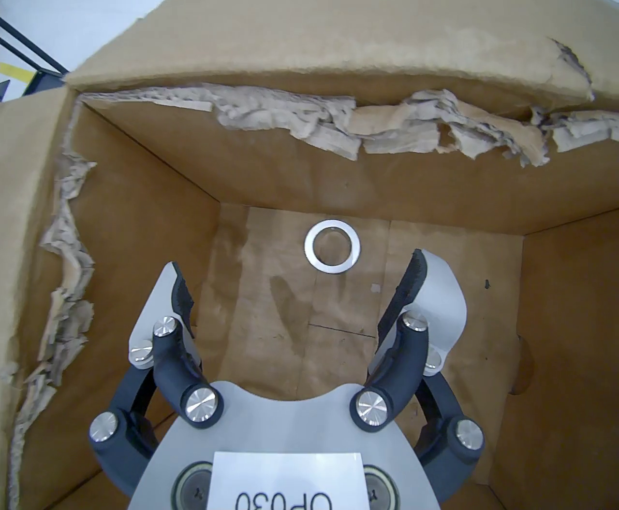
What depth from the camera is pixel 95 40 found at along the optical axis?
133.4 cm

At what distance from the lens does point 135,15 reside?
1306 mm

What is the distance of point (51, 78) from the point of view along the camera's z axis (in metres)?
0.842
